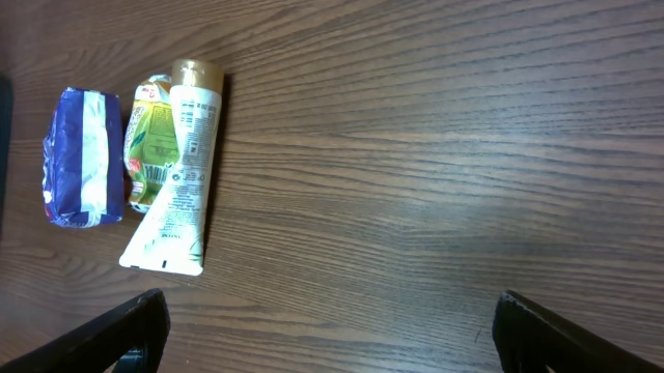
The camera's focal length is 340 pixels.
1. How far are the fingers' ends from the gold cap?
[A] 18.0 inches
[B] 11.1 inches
B
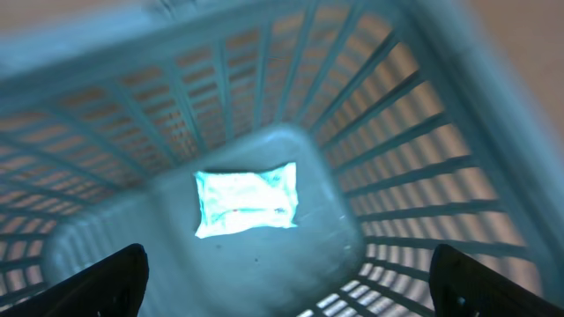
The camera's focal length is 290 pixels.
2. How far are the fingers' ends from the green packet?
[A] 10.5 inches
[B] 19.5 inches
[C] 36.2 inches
A
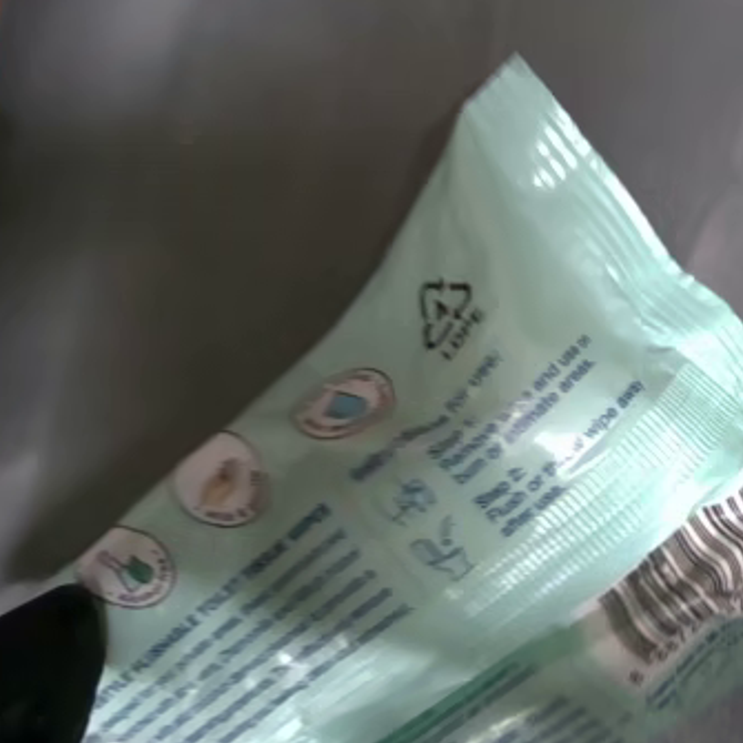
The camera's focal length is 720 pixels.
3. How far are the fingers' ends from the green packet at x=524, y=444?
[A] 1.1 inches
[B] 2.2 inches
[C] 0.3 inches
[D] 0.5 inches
A
